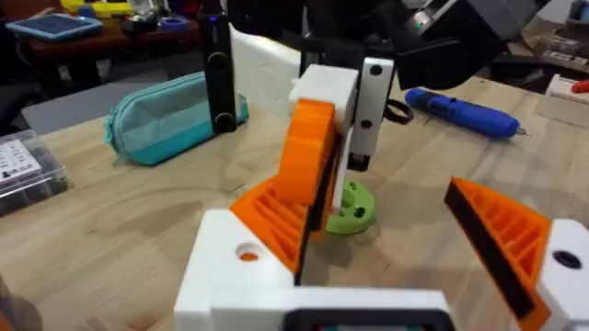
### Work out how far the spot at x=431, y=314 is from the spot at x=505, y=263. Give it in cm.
4.7 cm.

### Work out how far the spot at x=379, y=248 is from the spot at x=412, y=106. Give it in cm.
38.2 cm.

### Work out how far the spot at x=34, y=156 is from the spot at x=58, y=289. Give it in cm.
19.7 cm.

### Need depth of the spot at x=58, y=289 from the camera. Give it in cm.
31.0 cm.

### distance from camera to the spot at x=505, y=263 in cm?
9.8 cm.

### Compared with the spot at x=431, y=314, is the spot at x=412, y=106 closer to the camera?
No.

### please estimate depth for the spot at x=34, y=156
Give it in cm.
41.8 cm.

